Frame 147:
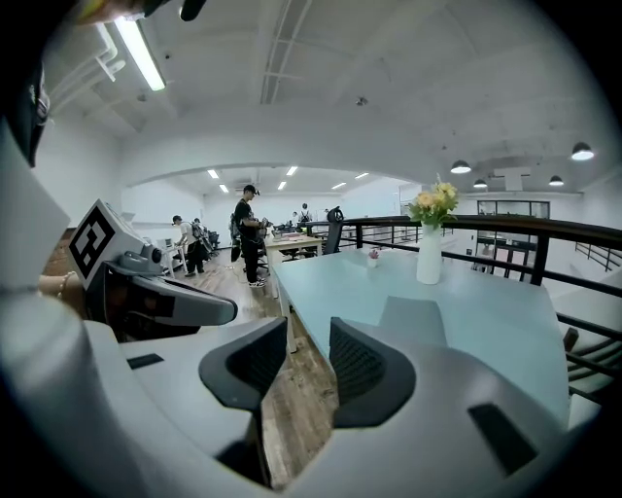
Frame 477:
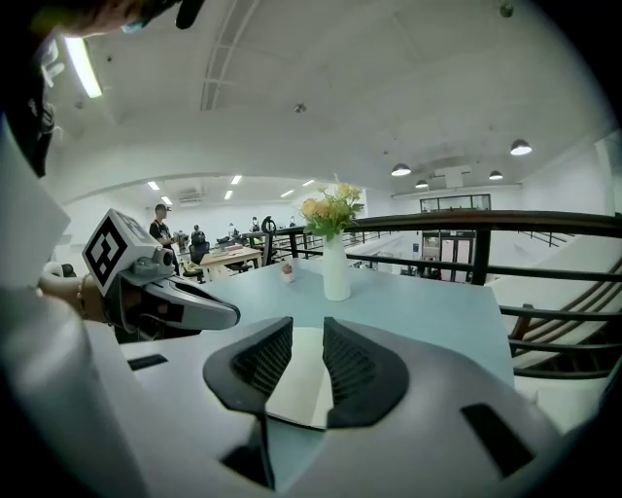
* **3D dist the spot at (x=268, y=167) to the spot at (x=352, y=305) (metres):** 3.0
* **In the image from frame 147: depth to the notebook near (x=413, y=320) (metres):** 0.3
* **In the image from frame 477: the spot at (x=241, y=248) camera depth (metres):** 2.4
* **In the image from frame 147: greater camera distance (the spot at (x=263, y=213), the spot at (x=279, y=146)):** spot at (x=263, y=213)
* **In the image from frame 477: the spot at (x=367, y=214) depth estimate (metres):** 5.1
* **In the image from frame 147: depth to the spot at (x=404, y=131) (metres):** 2.8
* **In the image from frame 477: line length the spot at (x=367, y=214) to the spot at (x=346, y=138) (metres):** 2.7
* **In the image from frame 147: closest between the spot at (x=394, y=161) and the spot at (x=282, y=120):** spot at (x=282, y=120)
